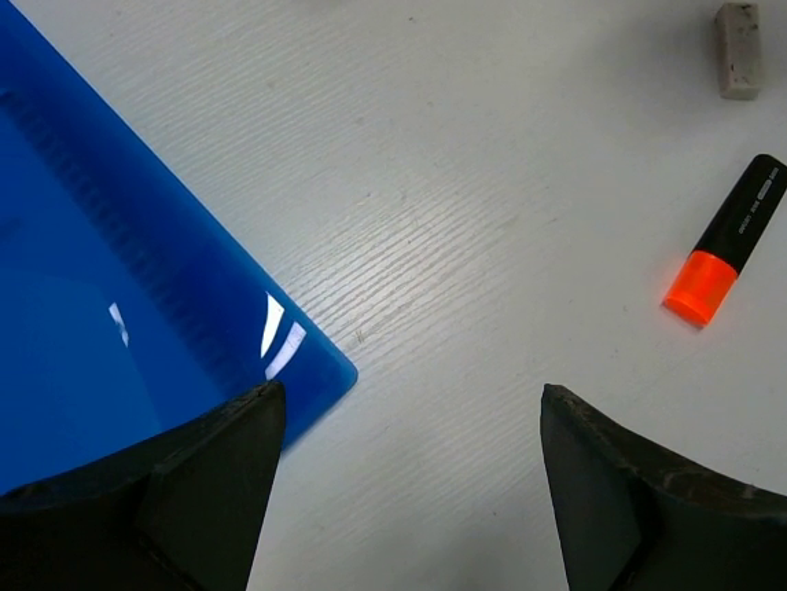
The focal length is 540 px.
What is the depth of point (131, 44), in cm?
30.0
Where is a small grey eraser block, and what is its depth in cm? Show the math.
Location: (739, 54)
Edges: (718, 52), (761, 50)
Size in pixels = √((761 − 718)² + (52 − 50)²) = 43 px
Real size ≈ 2.4 cm
Distance from the camera = focal length × real size ÷ size in pixels = 540 × 2.4 ÷ 43 = 30.1 cm
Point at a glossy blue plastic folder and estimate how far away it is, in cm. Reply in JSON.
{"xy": [142, 319], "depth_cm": 26.3}
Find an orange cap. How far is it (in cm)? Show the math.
Location: (706, 278)
Edges: (682, 316), (718, 259)
Size in pixels = √((718 − 682)² + (316 − 259)²) = 67 px
Real size ≈ 3.5 cm
Distance from the camera = focal length × real size ÷ size in pixels = 540 × 3.5 ÷ 67 = 28.2 cm
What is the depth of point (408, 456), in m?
0.28
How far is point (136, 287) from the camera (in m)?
0.27
